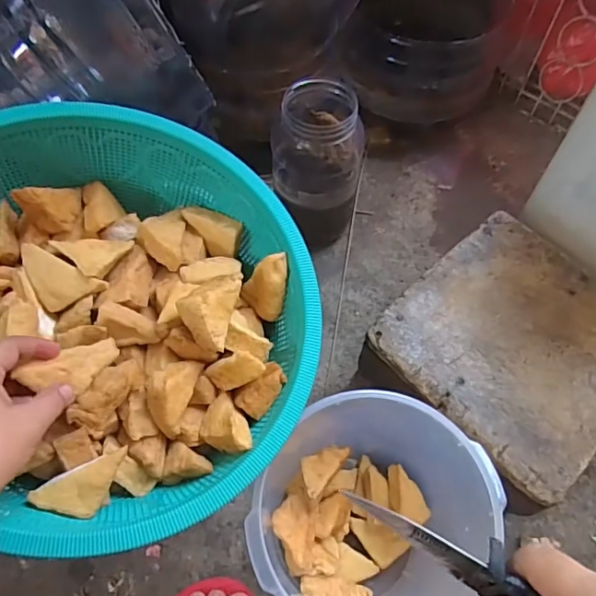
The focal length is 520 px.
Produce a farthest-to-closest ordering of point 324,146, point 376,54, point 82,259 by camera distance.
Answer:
point 376,54 → point 324,146 → point 82,259

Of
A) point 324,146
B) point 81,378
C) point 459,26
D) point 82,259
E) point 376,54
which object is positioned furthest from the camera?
point 459,26

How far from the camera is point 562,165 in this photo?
2.065ft

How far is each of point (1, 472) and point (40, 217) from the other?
25.6cm

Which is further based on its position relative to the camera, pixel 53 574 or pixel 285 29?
pixel 285 29

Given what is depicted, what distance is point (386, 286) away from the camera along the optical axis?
28.63 inches

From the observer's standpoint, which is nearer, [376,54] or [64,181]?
[64,181]

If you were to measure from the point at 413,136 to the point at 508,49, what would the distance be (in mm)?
189

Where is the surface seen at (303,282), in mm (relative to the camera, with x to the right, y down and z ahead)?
(5, -14, 463)

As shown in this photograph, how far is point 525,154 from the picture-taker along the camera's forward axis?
2.774 feet

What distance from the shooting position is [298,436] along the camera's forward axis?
1.871ft

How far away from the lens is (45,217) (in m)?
0.482

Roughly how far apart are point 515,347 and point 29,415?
45.8 cm

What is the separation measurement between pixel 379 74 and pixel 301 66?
142mm

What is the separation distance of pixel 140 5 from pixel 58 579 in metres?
0.572

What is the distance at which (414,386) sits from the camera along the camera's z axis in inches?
20.74

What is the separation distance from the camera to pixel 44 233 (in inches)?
19.51

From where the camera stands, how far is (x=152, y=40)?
483 mm

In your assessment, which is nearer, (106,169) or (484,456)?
(484,456)

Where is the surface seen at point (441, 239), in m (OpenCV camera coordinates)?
(0.211, -0.085, 0.774)

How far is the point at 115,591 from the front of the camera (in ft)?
1.765

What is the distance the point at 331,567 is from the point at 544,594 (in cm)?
32.5

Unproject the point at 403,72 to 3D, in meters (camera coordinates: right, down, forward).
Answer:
(0.152, -0.326, 0.773)
